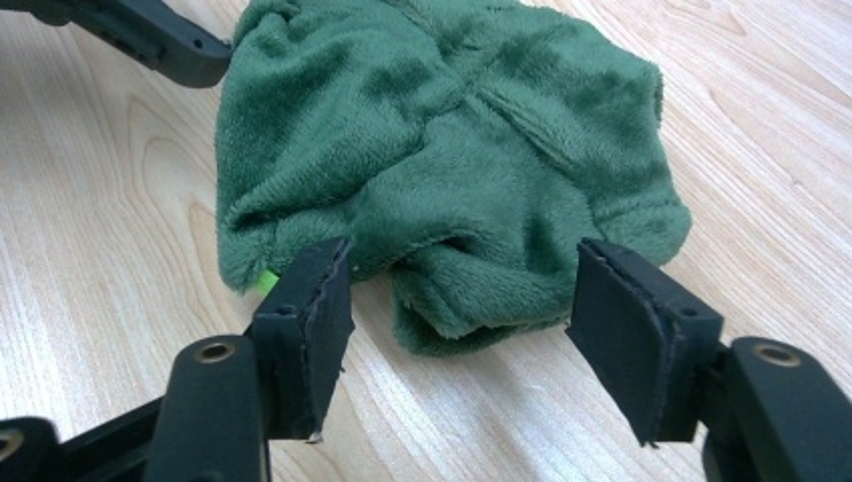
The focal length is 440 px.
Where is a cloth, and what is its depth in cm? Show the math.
Pixel: (439, 125)
Endpoints: (220, 177), (670, 177)
Size in the image = 670 - 220 = 450 px
Real size ≈ 13.9 cm
Distance = focal length * real size / size in the image = 440 * 13.9 / 450 = 13.6 cm
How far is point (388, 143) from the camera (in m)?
0.129
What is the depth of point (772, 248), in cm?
17.5
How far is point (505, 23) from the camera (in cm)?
14.8
